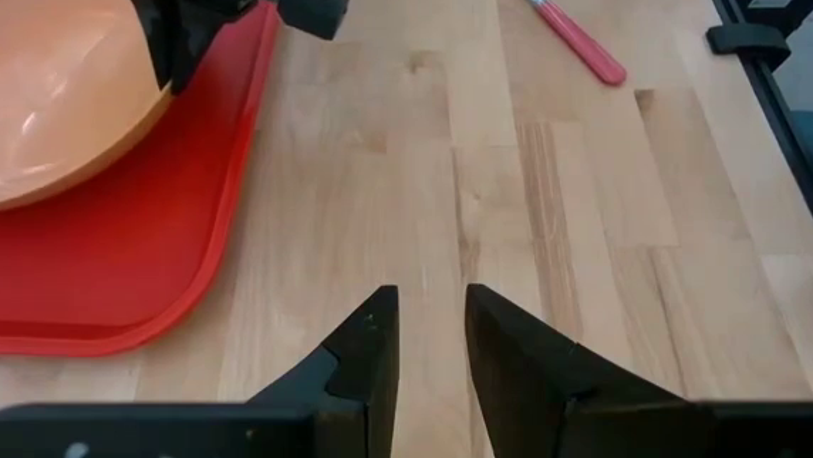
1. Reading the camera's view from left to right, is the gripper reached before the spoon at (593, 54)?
yes
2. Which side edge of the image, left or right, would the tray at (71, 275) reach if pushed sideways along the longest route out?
right
